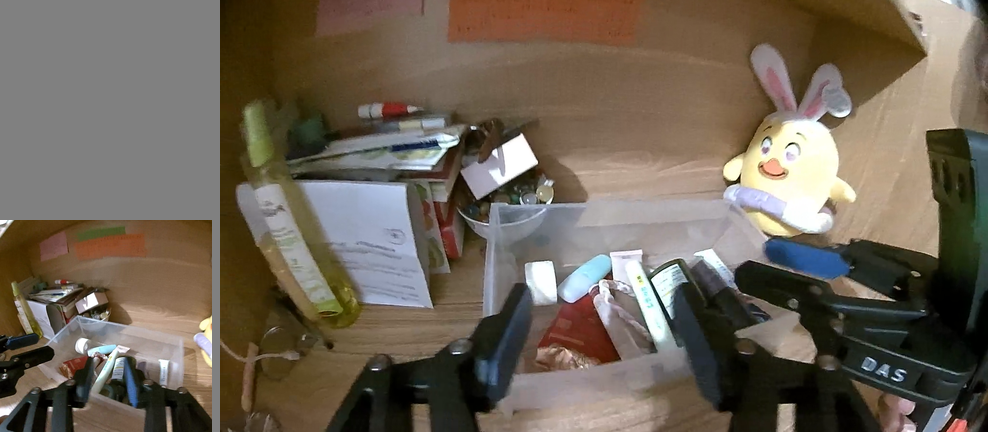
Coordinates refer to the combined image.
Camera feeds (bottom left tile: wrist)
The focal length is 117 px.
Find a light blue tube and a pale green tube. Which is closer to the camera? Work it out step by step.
Light blue tube: pixel (104, 349), depth ≈ 27.6 cm
Pale green tube: pixel (105, 372), depth ≈ 20.9 cm
Comparison: 20.9 < 27.6
Closer to the camera: pale green tube
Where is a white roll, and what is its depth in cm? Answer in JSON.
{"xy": [82, 345], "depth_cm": 26.6}
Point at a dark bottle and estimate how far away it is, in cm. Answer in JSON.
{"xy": [119, 369], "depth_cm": 19.5}
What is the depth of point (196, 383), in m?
0.184
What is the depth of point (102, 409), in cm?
18.1
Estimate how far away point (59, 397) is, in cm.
6.0
